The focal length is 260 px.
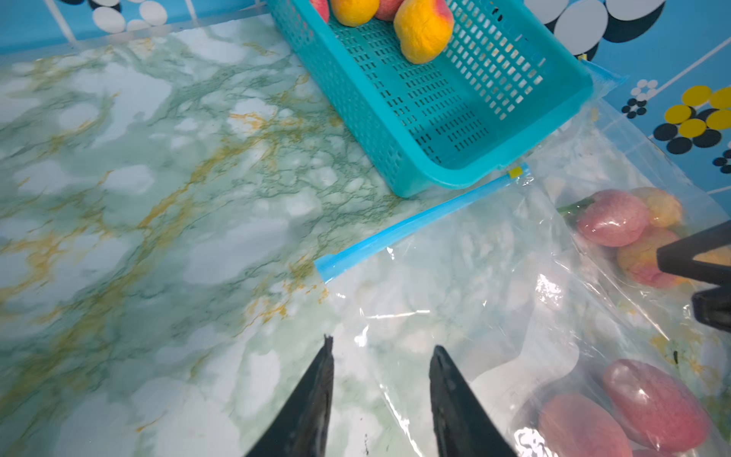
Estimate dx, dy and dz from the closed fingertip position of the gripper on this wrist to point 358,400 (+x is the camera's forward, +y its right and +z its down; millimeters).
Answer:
(107, -15, 88)

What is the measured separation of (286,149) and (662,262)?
0.312 metres

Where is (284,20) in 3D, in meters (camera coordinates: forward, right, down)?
(0.281, -0.103, -0.201)

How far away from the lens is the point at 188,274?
0.204m

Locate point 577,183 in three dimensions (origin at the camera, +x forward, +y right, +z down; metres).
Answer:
(0.372, 0.291, -0.042)

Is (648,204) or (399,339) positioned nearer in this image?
(399,339)

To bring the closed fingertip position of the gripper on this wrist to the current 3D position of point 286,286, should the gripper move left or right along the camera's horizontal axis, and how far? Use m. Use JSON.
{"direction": "left", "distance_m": 0.078}

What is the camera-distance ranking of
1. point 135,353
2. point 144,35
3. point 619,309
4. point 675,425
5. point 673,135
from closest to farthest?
1. point 135,353
2. point 675,425
3. point 144,35
4. point 619,309
5. point 673,135

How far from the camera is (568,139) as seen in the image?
0.407 m

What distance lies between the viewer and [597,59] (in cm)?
45.4

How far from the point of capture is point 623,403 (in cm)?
22.1

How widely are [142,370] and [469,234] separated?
0.299 metres

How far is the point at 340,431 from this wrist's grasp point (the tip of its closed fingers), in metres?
0.143

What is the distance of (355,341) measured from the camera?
0.714 feet

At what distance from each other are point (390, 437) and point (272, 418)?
0.091m

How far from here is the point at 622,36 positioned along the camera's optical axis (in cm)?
41.9

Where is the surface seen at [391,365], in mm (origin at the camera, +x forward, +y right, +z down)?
(218, 12, 120)

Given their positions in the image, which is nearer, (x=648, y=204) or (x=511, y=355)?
(x=511, y=355)

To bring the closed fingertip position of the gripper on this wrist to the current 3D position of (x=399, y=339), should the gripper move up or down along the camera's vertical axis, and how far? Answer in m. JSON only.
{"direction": "down", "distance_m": 0.054}

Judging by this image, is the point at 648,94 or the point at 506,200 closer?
the point at 506,200

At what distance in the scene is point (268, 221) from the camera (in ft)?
0.776

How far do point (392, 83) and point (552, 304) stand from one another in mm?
315

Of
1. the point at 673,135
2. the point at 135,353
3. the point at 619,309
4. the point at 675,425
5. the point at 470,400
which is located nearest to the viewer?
the point at 470,400

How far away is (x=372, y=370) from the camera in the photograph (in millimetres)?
213

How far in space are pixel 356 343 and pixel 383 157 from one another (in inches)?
6.22

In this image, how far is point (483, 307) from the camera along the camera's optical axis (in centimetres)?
26.0

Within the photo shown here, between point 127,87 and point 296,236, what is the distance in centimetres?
21.7
